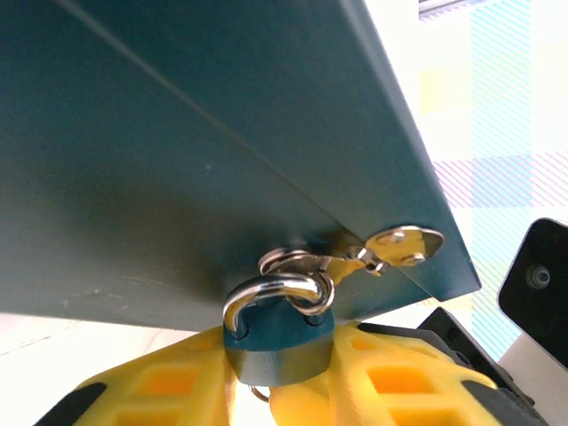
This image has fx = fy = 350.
Measured from the camera, the closer of pixel (x=203, y=341) and pixel (x=506, y=287) is pixel (x=203, y=341).
Between pixel (x=221, y=403) and pixel (x=464, y=48), the one lying at greater depth is pixel (x=464, y=48).
The Euclidean distance from pixel (x=162, y=269) to pixel (x=506, y=287) measures 131 mm.
From where the picture was taken, pixel (x=162, y=269) is about 70 mm away.
Between pixel (x=480, y=14) and pixel (x=113, y=269), the lens is nearest to pixel (x=113, y=269).
